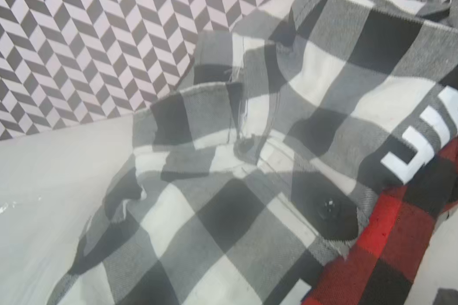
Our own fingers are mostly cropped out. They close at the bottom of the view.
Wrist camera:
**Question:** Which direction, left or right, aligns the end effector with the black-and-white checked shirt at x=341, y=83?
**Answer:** right

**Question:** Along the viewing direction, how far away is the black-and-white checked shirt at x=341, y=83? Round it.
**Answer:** 22 centimetres

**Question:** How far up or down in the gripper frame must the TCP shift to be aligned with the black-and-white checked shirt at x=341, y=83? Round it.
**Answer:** 2 centimetres up

